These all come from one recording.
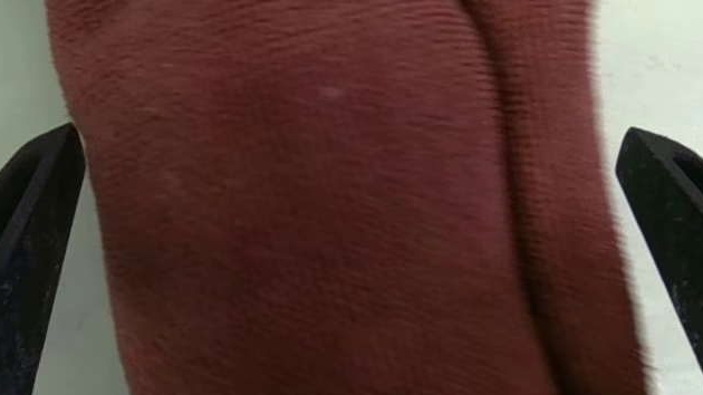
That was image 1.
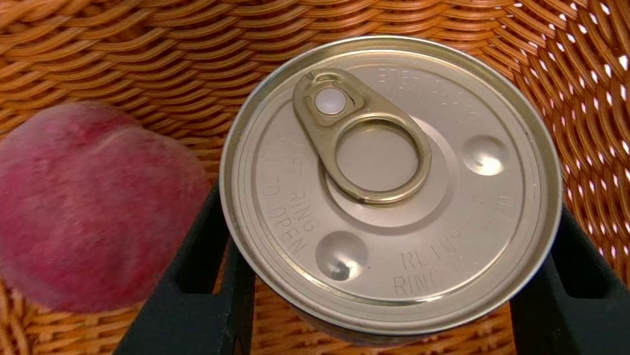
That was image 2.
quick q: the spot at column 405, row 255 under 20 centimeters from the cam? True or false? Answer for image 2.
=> true
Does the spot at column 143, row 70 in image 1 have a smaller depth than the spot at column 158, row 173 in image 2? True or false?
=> true
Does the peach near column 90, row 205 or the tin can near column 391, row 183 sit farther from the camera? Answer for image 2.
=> peach
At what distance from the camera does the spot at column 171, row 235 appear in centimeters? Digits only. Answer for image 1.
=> 9.3
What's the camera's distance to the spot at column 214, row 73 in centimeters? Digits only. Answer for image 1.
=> 8.8
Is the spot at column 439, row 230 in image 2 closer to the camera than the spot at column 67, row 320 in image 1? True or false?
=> true
